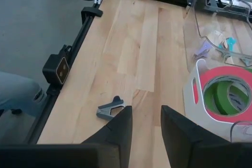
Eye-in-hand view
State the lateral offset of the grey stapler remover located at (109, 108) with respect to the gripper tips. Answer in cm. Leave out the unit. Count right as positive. -6
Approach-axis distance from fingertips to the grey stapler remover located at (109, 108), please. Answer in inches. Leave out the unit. 7
